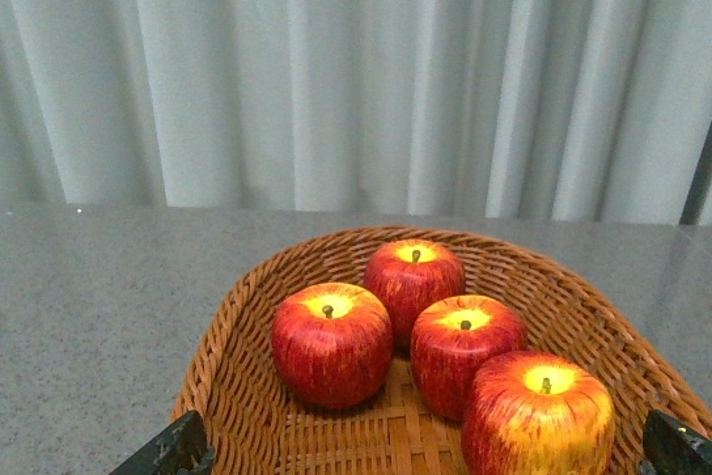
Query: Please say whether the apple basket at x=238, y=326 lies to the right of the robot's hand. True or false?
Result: false
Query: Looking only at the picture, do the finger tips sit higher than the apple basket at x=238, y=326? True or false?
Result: False.
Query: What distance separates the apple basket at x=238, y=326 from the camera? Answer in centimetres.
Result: Somewhere near 30.1 cm.
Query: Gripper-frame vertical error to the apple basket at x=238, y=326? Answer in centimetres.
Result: You'd move 9.0 cm down.
